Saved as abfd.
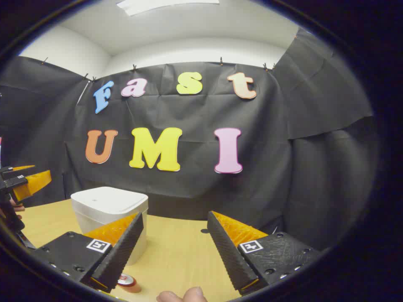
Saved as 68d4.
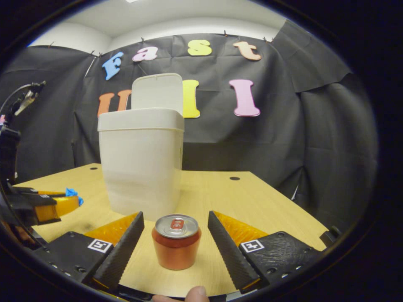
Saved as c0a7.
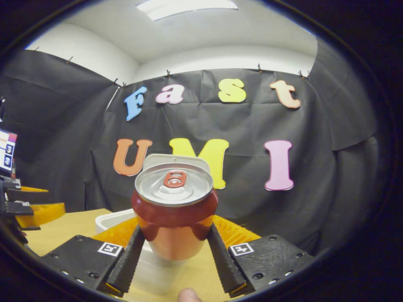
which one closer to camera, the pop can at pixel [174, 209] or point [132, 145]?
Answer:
pop can at pixel [174, 209]
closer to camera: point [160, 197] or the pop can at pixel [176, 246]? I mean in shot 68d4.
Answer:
pop can at pixel [176, 246]
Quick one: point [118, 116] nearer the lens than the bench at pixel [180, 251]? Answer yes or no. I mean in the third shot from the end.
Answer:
No
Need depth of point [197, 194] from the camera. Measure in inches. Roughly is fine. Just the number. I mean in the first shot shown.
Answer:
30
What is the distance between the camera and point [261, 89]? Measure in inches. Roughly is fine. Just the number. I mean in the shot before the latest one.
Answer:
29
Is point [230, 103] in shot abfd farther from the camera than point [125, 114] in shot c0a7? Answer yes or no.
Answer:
No
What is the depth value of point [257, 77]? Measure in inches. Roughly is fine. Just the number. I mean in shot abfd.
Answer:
33
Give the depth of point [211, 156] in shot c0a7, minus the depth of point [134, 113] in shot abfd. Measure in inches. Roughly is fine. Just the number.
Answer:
-5
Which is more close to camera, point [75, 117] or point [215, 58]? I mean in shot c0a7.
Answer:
point [75, 117]
